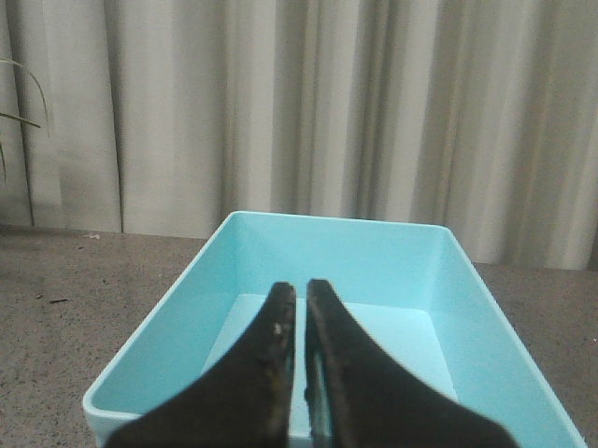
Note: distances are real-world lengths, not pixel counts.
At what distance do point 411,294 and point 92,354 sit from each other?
0.336 meters

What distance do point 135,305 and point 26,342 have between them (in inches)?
4.32

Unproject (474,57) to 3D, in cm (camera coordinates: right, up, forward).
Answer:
(24.8, 21.0, 66.0)

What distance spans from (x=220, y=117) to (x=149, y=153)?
4.73 inches

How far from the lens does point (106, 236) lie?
71.3 centimetres

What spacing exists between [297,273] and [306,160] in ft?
0.799

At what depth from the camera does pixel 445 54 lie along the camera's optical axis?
64.4cm

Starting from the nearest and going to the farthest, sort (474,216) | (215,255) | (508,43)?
(215,255) < (508,43) < (474,216)

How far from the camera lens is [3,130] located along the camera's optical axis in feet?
2.301

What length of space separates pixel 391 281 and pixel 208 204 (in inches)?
12.53

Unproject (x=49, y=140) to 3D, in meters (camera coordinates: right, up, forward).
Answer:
(-0.386, 0.100, 0.716)

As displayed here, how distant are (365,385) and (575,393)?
444mm

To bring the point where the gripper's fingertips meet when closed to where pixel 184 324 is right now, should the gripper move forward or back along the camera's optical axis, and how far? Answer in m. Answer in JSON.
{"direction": "forward", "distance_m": 0.245}

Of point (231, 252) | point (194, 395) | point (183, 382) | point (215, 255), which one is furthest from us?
point (231, 252)

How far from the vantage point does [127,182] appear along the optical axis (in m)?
0.716

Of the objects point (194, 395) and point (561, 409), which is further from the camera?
point (561, 409)

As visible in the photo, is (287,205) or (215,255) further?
(287,205)

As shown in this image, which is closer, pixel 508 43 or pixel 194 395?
pixel 194 395

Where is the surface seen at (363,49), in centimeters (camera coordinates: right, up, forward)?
(9.0, 21.7, 64.6)

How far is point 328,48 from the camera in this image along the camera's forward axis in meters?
0.664

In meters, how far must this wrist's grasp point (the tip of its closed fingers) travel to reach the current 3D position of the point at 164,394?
0.245

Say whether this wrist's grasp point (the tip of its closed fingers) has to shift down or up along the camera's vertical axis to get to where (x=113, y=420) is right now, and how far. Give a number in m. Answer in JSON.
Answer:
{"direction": "down", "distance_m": 0.069}

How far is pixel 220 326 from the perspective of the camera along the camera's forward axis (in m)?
0.465

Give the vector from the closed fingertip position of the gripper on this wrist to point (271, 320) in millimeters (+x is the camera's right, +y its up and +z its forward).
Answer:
(-5, 11, -28)

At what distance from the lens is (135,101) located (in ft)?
2.220

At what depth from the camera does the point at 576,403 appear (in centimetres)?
40.2

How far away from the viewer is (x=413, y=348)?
1.508 feet
